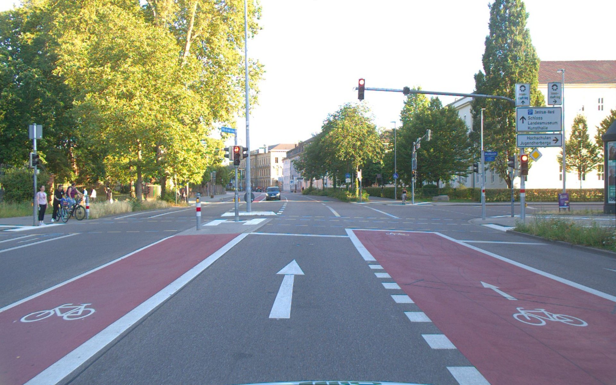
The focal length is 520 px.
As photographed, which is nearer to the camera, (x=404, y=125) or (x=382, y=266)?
(x=382, y=266)

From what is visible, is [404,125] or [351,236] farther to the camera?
[404,125]

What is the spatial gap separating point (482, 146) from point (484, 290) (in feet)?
147

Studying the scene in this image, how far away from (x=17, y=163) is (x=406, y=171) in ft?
138

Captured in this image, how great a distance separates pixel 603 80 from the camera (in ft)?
215

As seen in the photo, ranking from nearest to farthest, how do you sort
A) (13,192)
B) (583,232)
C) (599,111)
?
(583,232) < (13,192) < (599,111)

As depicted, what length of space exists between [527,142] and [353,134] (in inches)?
1315

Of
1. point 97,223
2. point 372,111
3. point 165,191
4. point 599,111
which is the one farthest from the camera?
point 599,111

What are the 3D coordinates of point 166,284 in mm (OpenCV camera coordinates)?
(-2332, 1437, 8233)

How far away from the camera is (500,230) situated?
21.6m

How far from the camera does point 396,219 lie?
86.6 ft

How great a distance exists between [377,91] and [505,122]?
33455mm

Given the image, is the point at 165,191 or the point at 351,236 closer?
the point at 351,236

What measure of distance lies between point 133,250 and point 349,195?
45.8 metres

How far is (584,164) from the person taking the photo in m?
53.3

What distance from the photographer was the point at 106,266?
410 inches

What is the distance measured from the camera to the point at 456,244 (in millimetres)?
15016

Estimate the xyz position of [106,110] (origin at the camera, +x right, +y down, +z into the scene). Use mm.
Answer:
(-14789, -5380, 37053)

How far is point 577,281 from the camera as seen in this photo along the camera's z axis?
9.14 m

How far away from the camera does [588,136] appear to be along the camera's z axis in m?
54.4

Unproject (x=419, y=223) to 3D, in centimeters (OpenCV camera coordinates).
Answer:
(498, 152, 2415)

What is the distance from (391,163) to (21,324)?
61164 millimetres

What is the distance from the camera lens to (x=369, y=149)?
54780 millimetres
